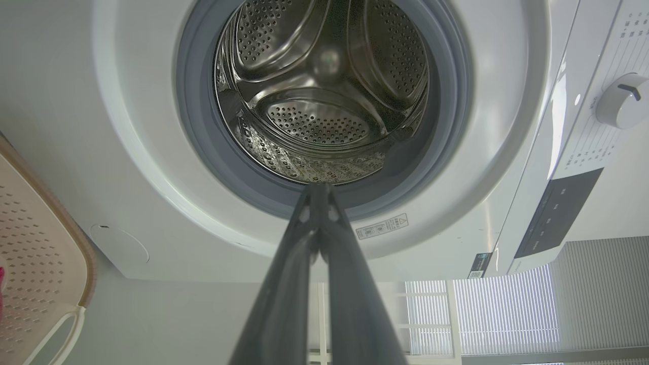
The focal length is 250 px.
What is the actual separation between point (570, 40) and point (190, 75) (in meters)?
0.395

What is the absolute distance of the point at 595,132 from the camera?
0.912 ft

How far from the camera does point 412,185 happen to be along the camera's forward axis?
34.4cm

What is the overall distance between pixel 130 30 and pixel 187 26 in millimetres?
68

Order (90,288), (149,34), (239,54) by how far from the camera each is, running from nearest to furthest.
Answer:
(149,34) → (90,288) → (239,54)

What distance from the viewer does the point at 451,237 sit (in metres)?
0.369

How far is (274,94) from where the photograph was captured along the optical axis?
68.9 cm

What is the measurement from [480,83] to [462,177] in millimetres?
121

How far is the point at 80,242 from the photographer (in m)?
0.328

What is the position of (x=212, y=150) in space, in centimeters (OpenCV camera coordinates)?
(-15.1, -3.5, 34.2)

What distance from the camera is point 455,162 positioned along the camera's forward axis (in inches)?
12.61

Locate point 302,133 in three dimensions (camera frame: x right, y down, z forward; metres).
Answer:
(-0.061, -0.127, 0.745)

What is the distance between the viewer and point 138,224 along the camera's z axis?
40.7cm

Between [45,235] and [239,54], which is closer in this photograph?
[45,235]

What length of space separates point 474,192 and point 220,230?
0.383 m

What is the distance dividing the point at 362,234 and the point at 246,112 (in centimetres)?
48.3

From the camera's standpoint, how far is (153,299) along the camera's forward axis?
0.614 m

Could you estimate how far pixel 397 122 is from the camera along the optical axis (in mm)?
690

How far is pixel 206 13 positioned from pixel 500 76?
313 millimetres

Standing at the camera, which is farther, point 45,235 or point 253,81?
point 253,81

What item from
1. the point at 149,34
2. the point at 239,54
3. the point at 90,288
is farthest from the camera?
the point at 239,54

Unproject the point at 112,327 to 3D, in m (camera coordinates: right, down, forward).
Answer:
(-0.440, 0.316, 0.501)

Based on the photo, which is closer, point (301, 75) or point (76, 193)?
point (76, 193)
